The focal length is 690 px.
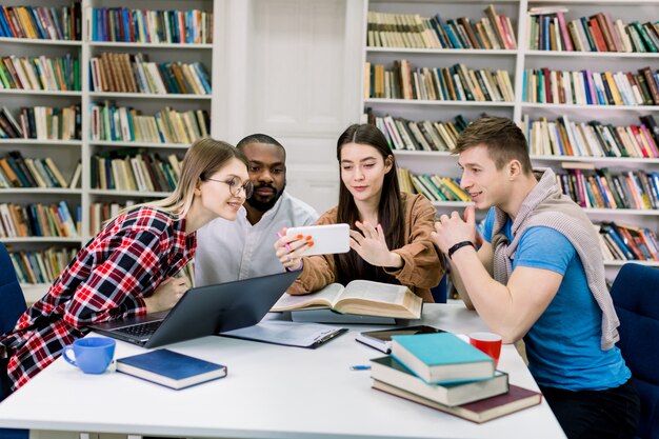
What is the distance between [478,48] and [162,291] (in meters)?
3.36

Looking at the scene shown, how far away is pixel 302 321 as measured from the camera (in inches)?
74.7

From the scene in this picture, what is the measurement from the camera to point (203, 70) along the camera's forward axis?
5000mm

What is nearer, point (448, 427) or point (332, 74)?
point (448, 427)

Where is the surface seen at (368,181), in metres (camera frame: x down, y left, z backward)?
(-0.13, -0.13, -2.35)

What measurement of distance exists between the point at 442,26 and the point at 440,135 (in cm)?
73

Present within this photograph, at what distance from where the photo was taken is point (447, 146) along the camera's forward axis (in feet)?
15.7

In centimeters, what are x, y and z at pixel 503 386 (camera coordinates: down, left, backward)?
(31, -32, -129)

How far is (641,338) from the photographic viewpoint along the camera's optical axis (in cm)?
188

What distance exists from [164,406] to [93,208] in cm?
405

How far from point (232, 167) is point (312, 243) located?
1.38 feet

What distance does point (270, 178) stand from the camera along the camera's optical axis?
2676 mm

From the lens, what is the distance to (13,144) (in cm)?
505

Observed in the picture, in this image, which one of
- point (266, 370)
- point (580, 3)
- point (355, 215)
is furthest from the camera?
point (580, 3)

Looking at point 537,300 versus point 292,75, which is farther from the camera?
point 292,75

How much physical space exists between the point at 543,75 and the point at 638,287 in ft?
10.1

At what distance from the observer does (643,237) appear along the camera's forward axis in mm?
4738

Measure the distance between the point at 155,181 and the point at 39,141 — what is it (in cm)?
84

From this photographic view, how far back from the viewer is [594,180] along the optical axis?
15.6 ft

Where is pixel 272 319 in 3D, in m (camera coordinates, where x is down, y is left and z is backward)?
(0.28, 0.16, -1.92)

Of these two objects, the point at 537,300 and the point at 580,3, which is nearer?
the point at 537,300

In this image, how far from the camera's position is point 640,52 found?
4605 millimetres

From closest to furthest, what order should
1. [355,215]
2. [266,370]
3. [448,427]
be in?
[448,427] → [266,370] → [355,215]
